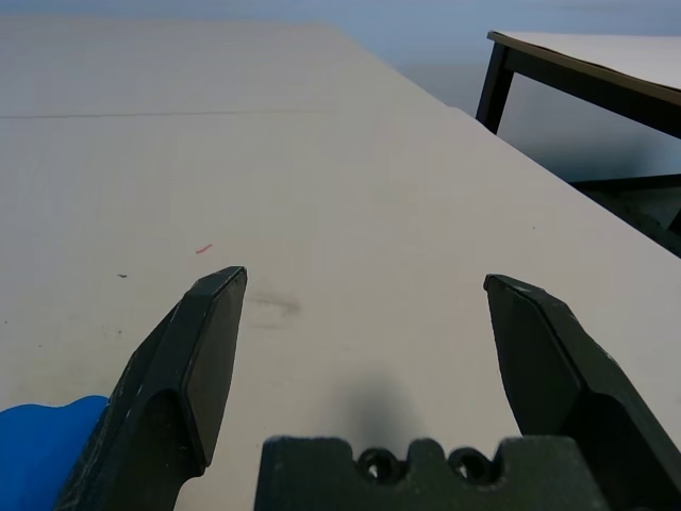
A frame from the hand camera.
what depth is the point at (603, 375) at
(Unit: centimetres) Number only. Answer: 8.1
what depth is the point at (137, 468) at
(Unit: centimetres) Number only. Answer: 6.6
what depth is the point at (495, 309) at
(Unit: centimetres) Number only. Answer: 12.0
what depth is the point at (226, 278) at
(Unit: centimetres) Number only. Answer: 10.9
